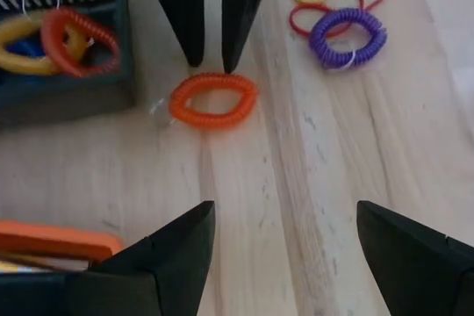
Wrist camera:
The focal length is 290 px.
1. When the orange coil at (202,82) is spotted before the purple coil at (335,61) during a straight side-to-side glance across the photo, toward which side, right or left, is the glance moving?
right
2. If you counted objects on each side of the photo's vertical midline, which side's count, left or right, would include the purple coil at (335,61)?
right
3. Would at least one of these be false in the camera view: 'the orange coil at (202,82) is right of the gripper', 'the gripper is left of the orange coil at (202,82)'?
yes
